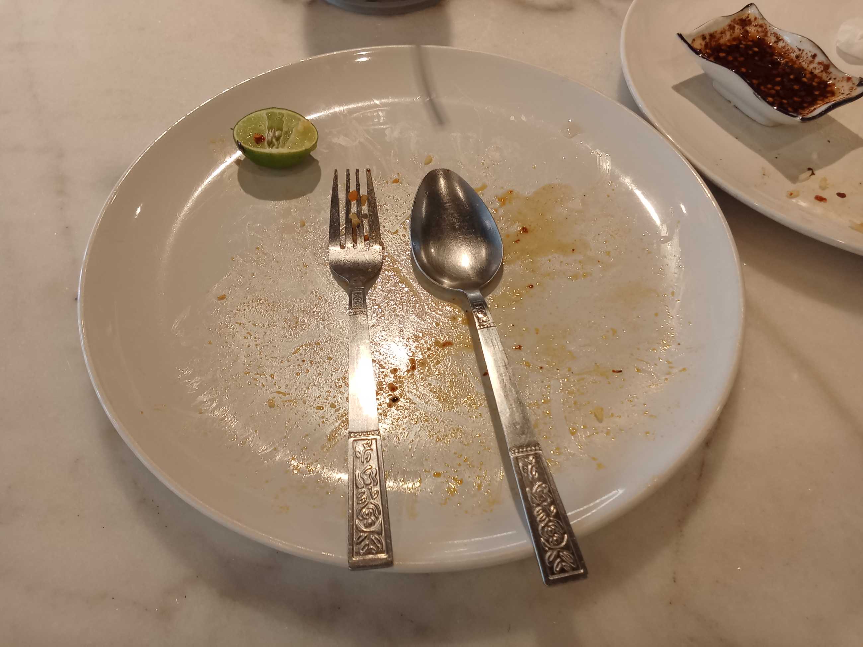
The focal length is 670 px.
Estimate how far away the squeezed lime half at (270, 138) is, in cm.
32.6
